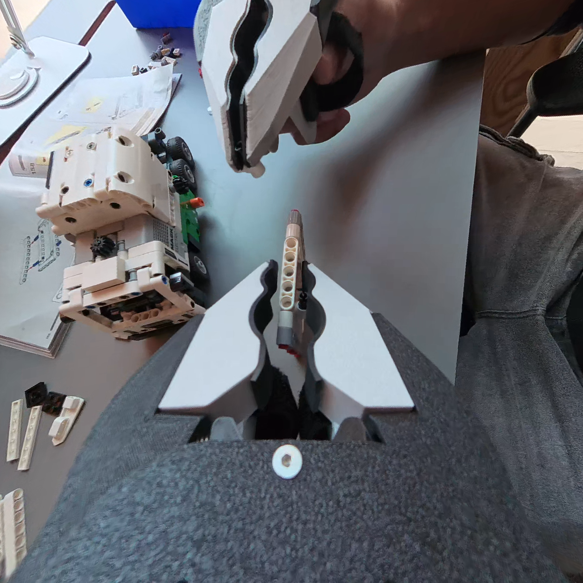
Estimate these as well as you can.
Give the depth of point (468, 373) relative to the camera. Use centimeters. 31.3 cm
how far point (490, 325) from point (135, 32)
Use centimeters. 69.5 cm
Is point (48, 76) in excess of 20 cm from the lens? yes
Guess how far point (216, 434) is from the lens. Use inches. 2.3 in
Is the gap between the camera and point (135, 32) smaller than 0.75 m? yes
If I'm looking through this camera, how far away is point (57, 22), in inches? 17.3 in
